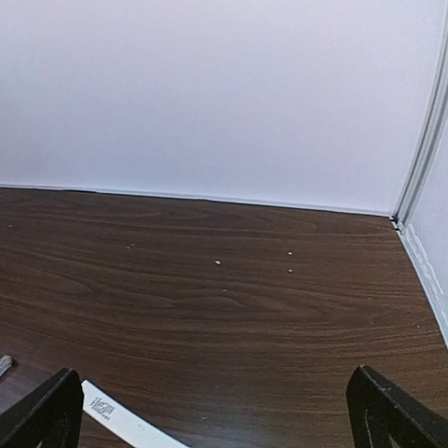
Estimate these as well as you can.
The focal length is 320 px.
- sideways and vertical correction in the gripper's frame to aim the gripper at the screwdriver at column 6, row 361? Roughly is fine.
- 25 centimetres left; 18 centimetres down
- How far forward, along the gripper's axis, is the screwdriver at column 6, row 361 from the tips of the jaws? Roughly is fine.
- roughly 14 centimetres
